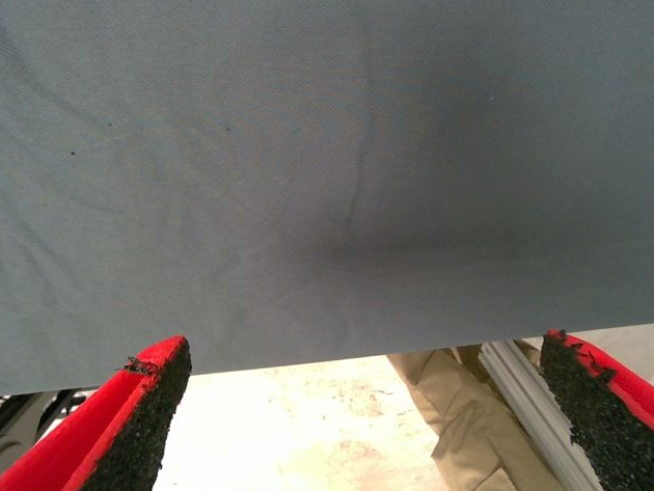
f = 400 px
### Is the metal rail at (526,397) nearer to the point the photo was taken from than the spot at (489,404)? (Y/N)
Y

### Find the depth of the spot at (353,308). Use meters. Use a full sentence.
The picture puts the spot at (353,308) at a depth of 0.214 meters.

### Which one is closer to the lens, the spot at (339,421) or the spot at (582,436), in this image? Use a full sentence.
Of the spot at (339,421) and the spot at (582,436), the shallower in depth is the spot at (582,436).

